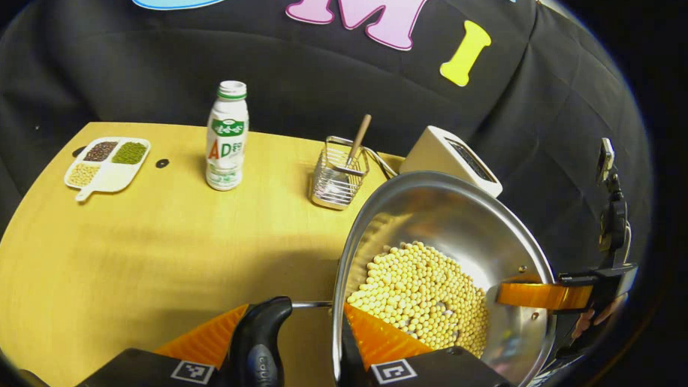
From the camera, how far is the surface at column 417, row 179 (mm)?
196 mm.
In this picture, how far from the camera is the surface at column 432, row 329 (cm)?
17.3 cm.
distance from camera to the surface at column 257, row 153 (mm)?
481 mm.
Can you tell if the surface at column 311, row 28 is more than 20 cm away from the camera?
Yes.
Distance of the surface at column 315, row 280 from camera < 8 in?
No.
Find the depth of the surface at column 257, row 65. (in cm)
46.4 cm.
